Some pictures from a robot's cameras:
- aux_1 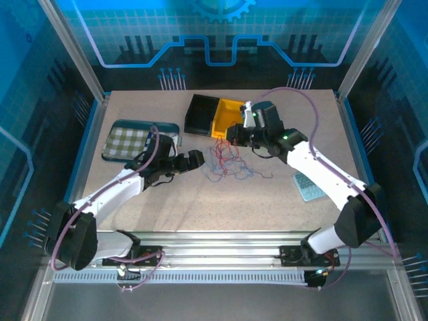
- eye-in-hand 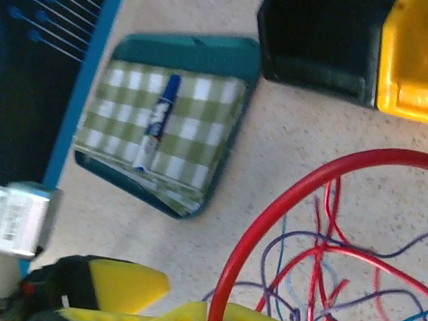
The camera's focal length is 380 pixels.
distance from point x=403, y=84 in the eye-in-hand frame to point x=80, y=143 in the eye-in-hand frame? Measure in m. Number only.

0.468

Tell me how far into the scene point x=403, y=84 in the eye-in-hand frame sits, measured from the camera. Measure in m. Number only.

0.276

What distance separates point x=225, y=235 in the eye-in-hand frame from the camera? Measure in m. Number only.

0.390

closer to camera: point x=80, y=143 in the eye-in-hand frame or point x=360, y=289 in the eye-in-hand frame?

point x=360, y=289 in the eye-in-hand frame

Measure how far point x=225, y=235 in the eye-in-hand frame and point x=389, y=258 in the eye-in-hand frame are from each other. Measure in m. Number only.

0.160

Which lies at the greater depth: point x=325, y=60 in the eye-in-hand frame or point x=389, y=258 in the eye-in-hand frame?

point x=325, y=60 in the eye-in-hand frame

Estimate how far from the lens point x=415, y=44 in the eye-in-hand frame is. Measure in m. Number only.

0.279

